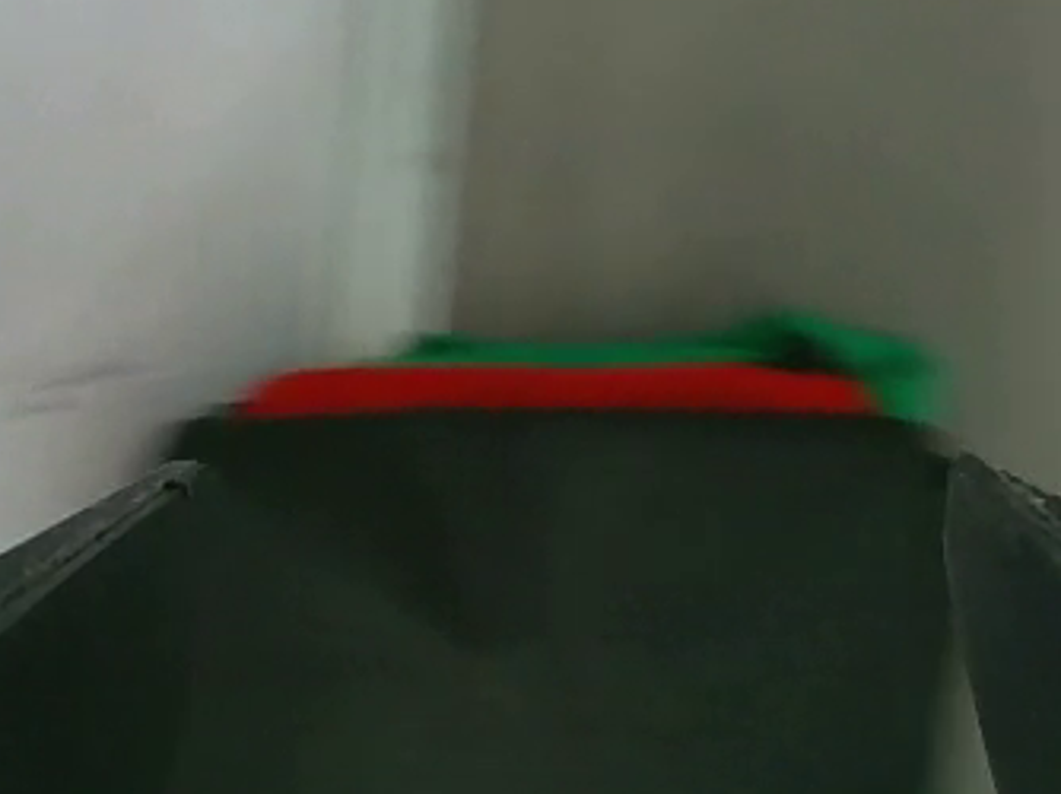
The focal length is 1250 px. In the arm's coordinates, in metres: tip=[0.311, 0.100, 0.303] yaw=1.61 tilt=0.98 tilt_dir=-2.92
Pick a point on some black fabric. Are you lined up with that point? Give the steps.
Black fabric: at (557, 760)
Spot straight below the gripper: (783, 461)
Offset right in the picture ≈ -0.064 m
Offset up in the picture ≈ -0.085 m
Picture right, in the arm's axes = (cos(yaw), sin(yaw)) = (cos(1.61), sin(1.61)) = (-0.039, 0.999)
Picture up, in the arm's axes = (-sin(yaw), cos(yaw)) = (-0.999, -0.039)
Move = offset right × picture right + offset up × picture up = -0.064 × (-0.039, 0.999) + (-0.085) × (-0.999, -0.039) = (0.087, -0.061) m
Goal = tip + move = (0.311, 0.100) + (0.087, -0.061) = (0.398, 0.039) m
Distance to move = √(0.087² + (-0.061)²) = 0.106 m
Lined up (within 0.02 m)? 0.106 ≥ 0.02, so no
